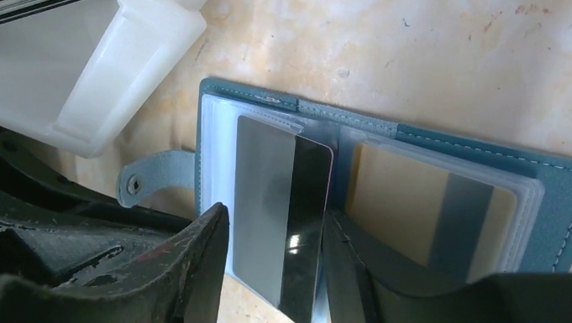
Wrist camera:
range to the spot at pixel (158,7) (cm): 13.1
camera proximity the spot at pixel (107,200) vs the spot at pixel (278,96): spot at pixel (278,96)
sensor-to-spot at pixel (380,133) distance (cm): 13.1
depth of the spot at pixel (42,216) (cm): 17.2
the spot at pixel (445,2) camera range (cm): 11.2
